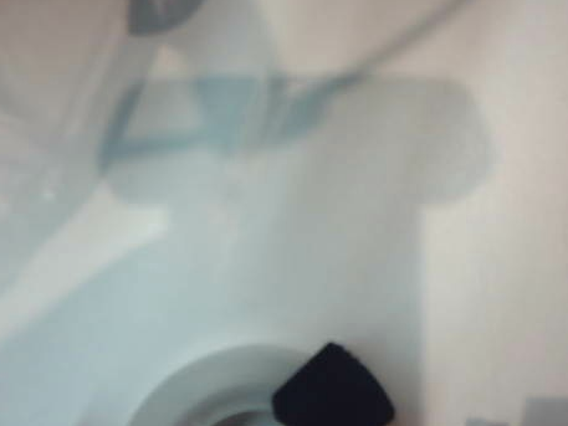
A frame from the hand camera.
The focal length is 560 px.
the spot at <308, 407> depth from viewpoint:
103 millimetres
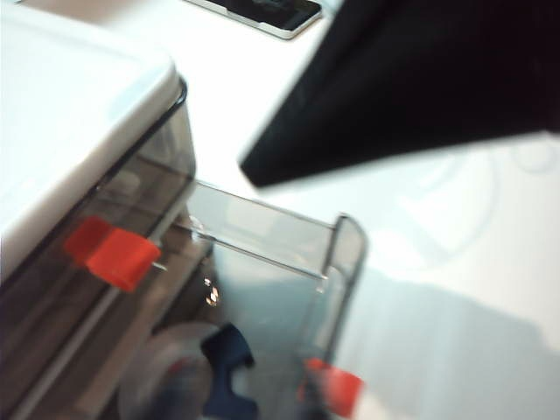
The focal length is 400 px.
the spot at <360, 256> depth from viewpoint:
276 millimetres
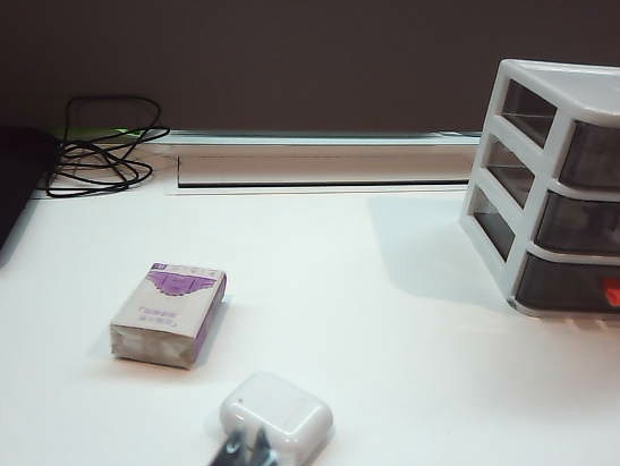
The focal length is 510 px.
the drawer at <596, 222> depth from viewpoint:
368 millimetres
